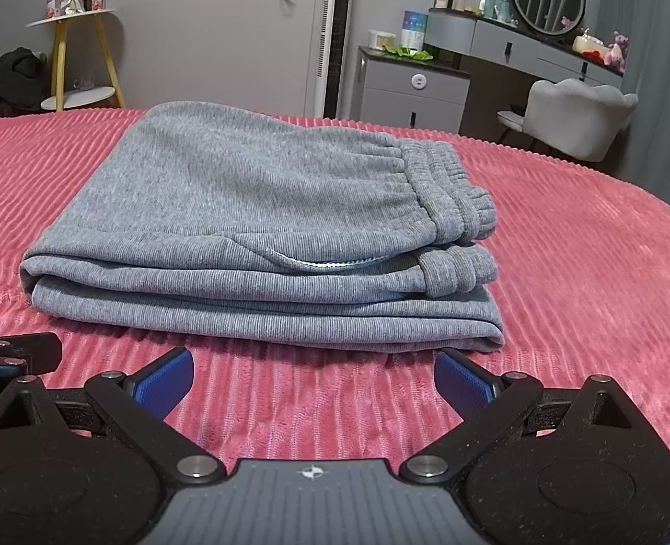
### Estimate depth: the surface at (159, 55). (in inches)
64.5 inches.

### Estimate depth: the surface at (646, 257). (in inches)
16.4 inches.

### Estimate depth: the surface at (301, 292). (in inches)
9.1 inches.

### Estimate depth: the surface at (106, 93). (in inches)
60.9 inches.

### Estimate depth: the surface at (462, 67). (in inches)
56.5 inches.

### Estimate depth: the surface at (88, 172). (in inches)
15.6 inches.

